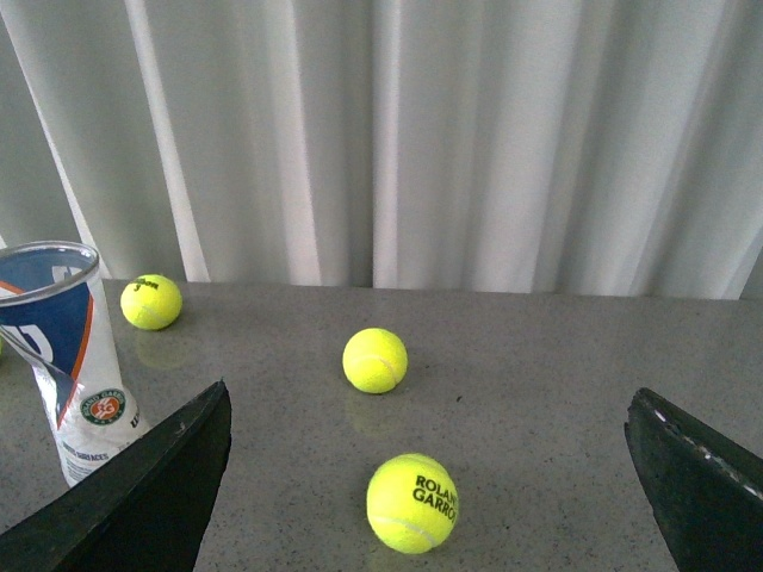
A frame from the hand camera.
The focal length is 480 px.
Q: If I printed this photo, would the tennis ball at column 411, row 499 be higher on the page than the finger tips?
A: No.
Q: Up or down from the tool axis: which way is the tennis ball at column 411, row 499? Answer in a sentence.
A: Move the gripper down.
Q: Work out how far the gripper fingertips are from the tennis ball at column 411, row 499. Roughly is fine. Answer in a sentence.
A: I estimate 0.26 m.
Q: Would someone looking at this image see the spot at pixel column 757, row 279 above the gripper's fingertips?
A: Yes.
